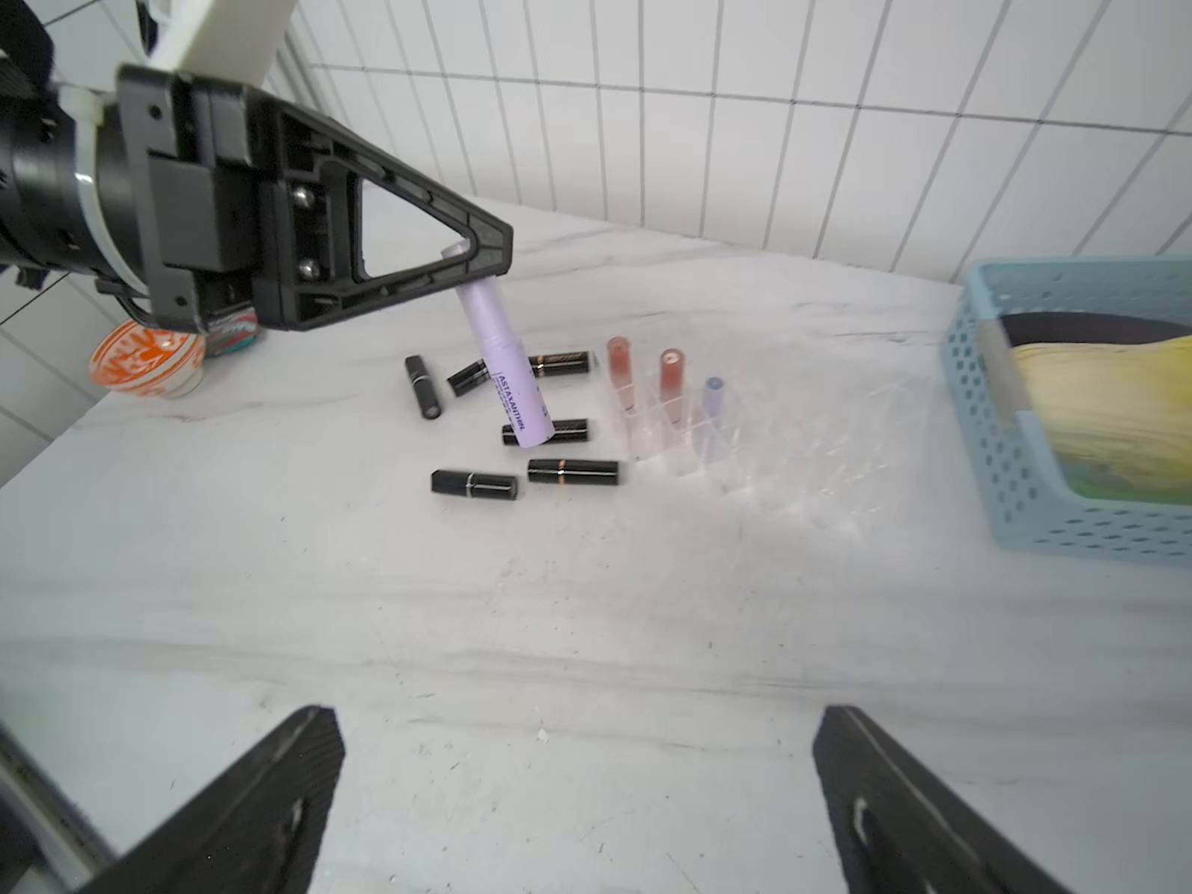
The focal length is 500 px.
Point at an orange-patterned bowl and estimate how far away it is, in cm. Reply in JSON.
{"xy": [143, 361], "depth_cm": 57.3}
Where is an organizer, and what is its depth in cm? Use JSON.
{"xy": [1026, 523], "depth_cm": 33.2}
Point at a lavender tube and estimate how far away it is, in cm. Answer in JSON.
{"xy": [505, 358], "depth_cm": 22.2}
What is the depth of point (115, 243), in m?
0.173
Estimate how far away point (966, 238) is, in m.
0.490
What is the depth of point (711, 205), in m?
0.598
